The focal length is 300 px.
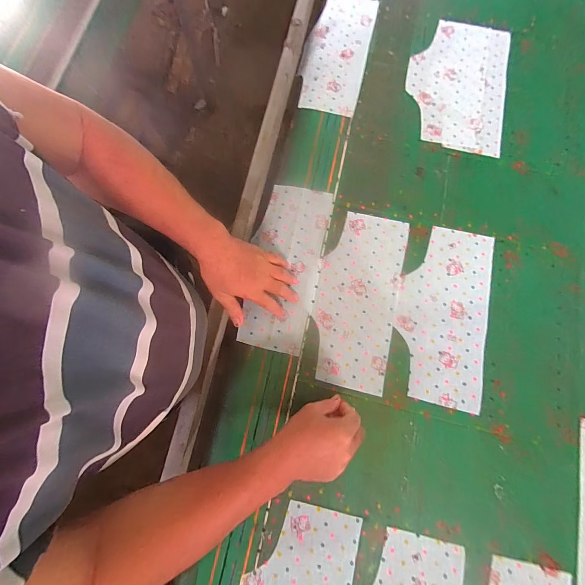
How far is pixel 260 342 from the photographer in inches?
21.47

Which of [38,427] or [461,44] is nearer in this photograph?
[38,427]

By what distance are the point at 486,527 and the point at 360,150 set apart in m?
0.700

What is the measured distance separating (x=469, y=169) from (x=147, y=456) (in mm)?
856

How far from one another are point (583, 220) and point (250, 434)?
754 millimetres

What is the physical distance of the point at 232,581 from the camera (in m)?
0.488

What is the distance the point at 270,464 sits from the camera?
0.391 m

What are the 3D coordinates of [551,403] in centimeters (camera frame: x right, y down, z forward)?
(44.6, 18.9, 53.8)

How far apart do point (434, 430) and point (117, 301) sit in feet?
1.737

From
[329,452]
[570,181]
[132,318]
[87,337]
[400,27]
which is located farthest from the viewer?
[400,27]

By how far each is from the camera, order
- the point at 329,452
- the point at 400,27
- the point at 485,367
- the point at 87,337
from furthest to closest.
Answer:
the point at 400,27 > the point at 485,367 > the point at 329,452 > the point at 87,337

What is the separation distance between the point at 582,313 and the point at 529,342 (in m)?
0.122

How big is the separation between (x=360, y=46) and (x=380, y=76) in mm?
95

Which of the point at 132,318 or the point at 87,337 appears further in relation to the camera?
the point at 132,318

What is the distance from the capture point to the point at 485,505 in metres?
0.512

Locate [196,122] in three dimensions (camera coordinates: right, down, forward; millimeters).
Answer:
(-529, -933, 1560)

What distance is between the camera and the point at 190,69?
139.9 cm

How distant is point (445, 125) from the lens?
24.97 inches

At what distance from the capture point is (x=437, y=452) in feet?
1.726

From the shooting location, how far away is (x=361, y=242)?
58.2cm

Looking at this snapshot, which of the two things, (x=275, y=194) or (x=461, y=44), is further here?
(x=461, y=44)

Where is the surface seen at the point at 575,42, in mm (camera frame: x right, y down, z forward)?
(679, -602, 700)

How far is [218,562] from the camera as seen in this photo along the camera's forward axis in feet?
1.607
